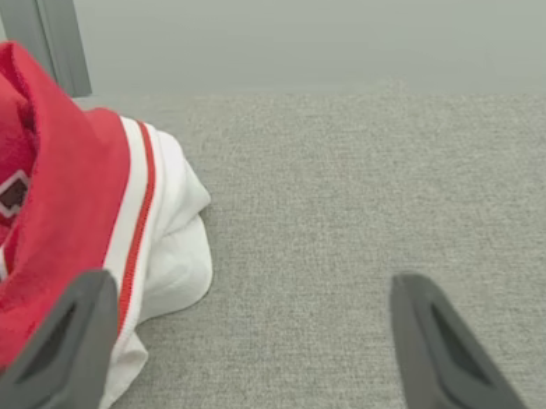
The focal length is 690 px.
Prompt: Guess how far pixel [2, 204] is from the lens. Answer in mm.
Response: The depth is 193 mm.

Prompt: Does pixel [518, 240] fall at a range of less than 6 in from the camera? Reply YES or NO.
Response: NO

